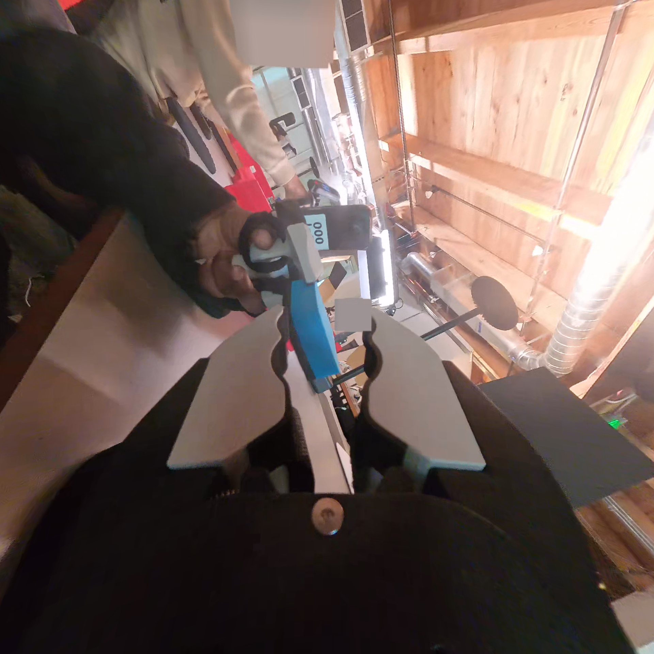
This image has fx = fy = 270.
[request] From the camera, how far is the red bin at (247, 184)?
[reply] 50.7 cm
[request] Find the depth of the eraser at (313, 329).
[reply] 15.5 cm
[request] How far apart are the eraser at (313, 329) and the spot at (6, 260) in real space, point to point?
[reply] 21.9 cm
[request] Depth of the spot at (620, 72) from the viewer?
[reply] 192.8 cm
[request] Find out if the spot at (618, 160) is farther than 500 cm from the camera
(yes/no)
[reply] no
